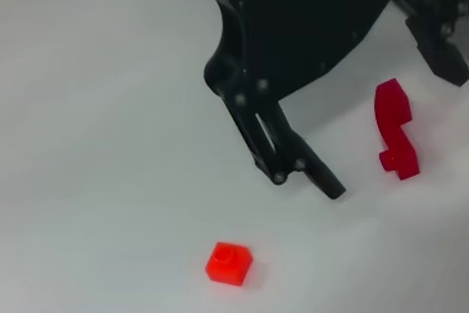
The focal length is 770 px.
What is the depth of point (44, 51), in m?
0.510
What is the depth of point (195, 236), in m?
0.372
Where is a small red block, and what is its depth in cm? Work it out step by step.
Pixel: (228, 264)
Edge pixels: (209, 259), (249, 268)
Apparent span = √((249 - 209)² + (268 - 259)²) = 41 px
Real span ≈ 1.8 cm
Distance = focal length × real span / apparent span = 770 × 1.8 / 41 = 33.8 cm
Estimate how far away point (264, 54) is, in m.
0.298
